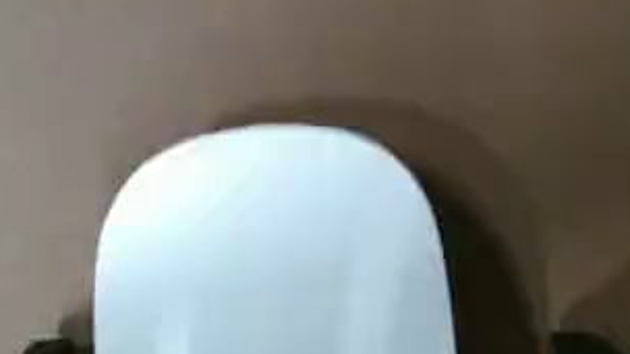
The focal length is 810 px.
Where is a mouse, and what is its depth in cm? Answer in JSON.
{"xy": [274, 348], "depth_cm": 12.7}
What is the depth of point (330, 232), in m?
0.127
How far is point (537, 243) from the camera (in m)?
0.145
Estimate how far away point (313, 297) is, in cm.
12.6
